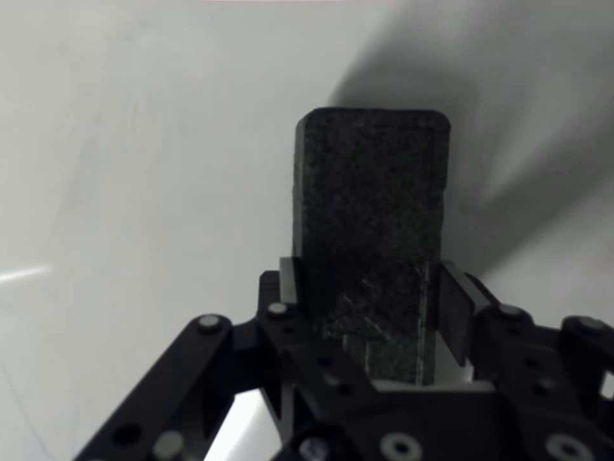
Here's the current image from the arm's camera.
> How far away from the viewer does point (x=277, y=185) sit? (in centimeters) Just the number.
18.8
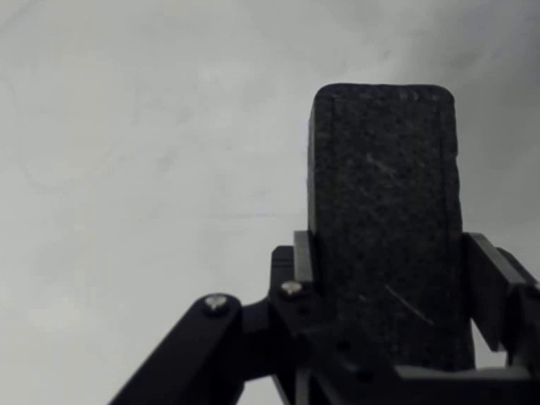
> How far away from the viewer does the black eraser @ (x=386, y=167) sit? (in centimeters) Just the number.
16.4
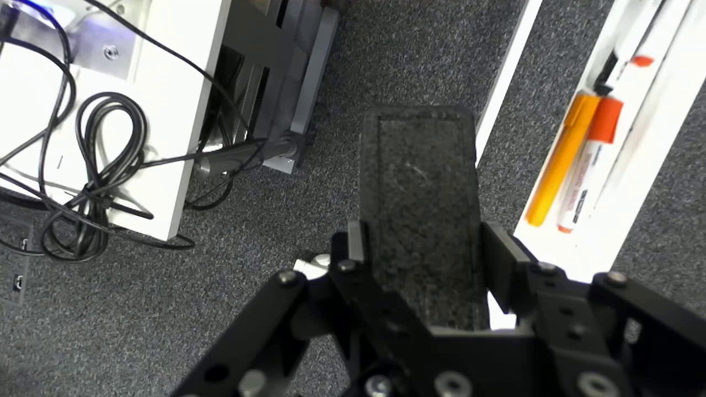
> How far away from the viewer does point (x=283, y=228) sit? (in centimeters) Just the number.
125.0
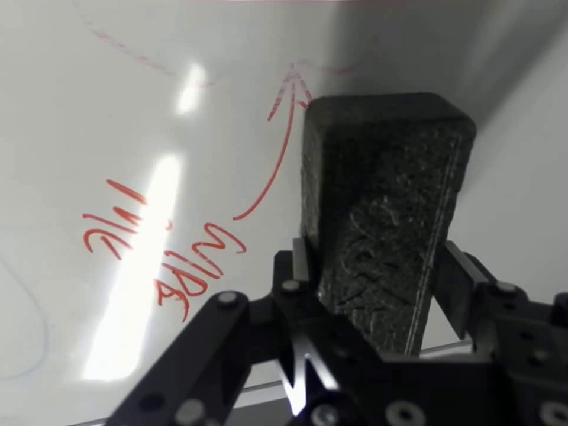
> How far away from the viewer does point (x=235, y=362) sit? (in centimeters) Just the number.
10.9
